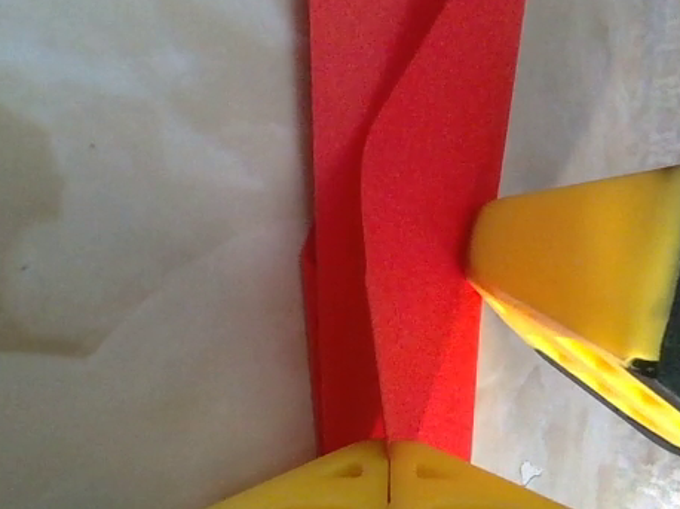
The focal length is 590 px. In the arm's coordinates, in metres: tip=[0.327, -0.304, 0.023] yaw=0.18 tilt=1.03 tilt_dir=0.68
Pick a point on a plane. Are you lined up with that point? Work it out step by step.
Plane: pixel (423, 165)
Spot straight below the gripper: (340, 458)
Error right in the picture ≈ 0.015 m
Error up in the picture ≈ 0.050 m
Picture right, in the arm's axes = (cos(yaw), sin(yaw)) = (cos(0.18), sin(0.18)) = (0.984, 0.179)
Picture up, in the arm's axes = (-sin(yaw), cos(yaw)) = (-0.179, 0.984)
Move = error right * picture right + error up * picture up = 0.015 * (0.984, 0.179) + 0.050 * (-0.179, 0.984) = (0.006, 0.052) m
Target = tip + move = (0.327, -0.304) + (0.006, 0.052) = (0.333, -0.252) m
Distance to move = sqrt(0.006^2 + 0.052^2) = 0.052 m
Lined up (within 0.02 m)? 0.052 >= 0.02, so no
